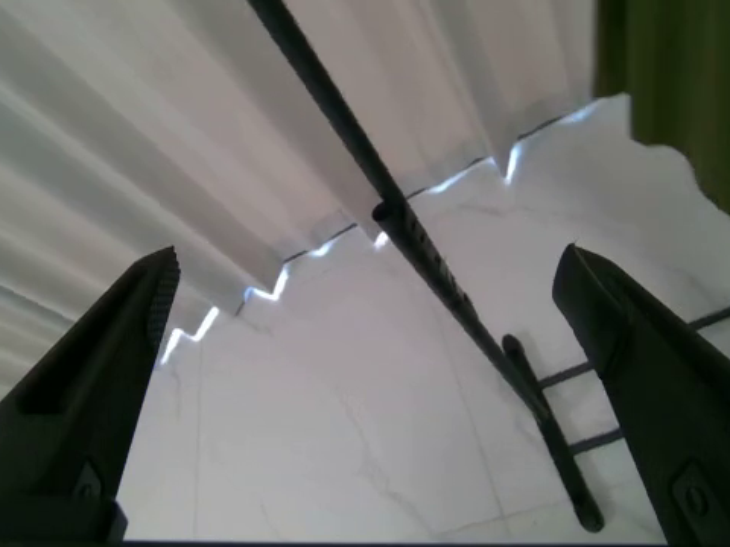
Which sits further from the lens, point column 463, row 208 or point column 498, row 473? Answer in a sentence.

Point column 463, row 208 is the more distant one.

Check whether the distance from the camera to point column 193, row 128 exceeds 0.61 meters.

Yes.

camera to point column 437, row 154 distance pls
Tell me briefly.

Maybe 1.42 meters.

